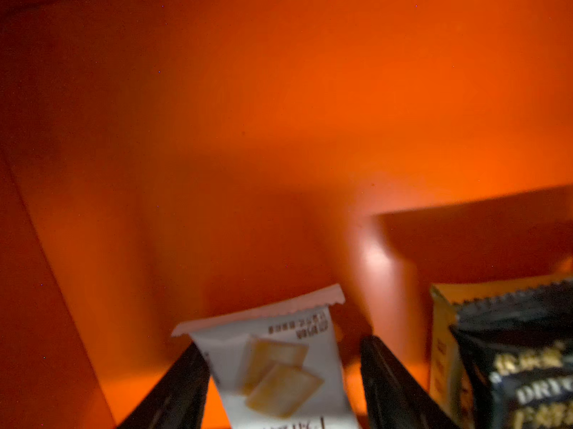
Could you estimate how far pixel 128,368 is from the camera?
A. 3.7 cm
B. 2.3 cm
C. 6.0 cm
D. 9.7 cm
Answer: D.
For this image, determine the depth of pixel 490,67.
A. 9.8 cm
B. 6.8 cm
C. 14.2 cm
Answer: B.
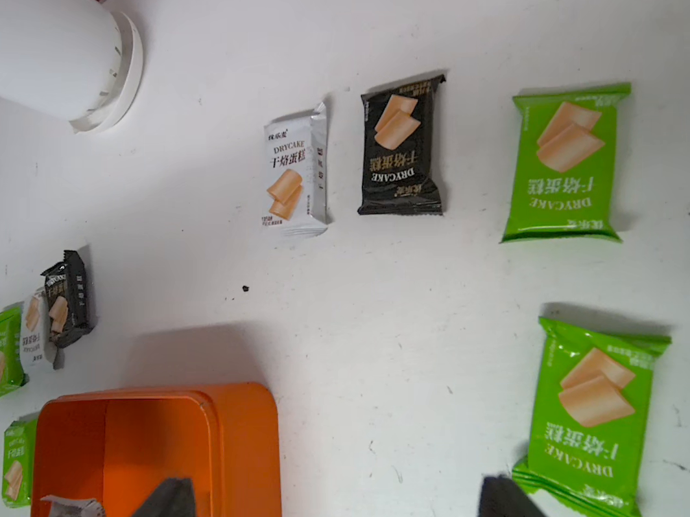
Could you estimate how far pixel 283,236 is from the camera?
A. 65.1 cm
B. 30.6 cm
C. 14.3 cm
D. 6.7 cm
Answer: B.
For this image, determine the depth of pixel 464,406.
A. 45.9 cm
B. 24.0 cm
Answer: B.
